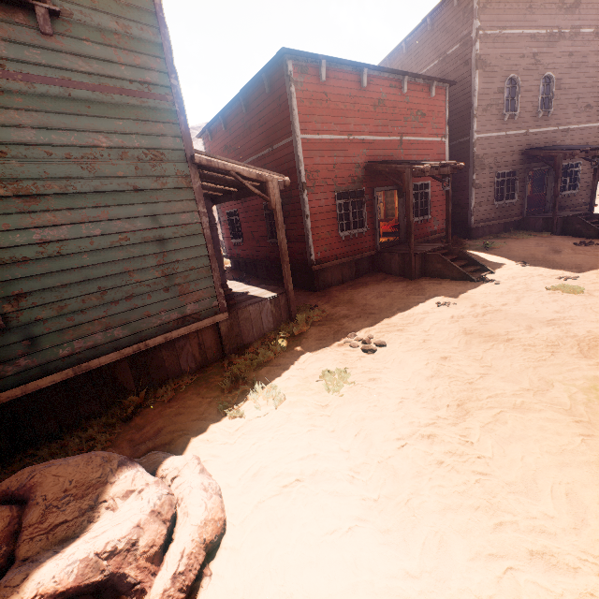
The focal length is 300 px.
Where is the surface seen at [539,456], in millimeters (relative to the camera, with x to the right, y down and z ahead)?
(2594, 1694, 3236)

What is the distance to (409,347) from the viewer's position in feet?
19.2

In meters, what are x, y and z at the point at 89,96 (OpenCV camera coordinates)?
(-3.12, -3.01, 4.45)

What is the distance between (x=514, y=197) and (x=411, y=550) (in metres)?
17.7

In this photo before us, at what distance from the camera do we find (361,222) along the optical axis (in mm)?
12133

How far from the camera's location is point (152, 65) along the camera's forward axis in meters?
4.97

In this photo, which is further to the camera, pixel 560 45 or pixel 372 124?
pixel 560 45

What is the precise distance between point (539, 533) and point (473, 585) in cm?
81

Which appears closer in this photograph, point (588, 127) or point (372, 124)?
point (372, 124)

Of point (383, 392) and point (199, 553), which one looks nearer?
point (199, 553)

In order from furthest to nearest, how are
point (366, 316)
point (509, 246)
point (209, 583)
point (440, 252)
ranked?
point (509, 246) → point (440, 252) → point (366, 316) → point (209, 583)

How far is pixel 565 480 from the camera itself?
2951mm

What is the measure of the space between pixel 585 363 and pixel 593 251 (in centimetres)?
935

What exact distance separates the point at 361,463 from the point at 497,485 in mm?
1354

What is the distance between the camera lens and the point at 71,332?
4.63m

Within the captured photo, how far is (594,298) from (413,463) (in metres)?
6.70

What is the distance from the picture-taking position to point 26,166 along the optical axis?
407 cm

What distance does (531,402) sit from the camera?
3.99m

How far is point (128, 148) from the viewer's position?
192 inches

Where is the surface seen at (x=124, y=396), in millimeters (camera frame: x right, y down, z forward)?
(-3046, 1690, 5227)

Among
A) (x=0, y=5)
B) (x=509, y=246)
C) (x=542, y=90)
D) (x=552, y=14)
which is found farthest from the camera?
(x=542, y=90)

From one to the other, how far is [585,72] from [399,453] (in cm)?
2100

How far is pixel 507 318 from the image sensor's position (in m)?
6.41
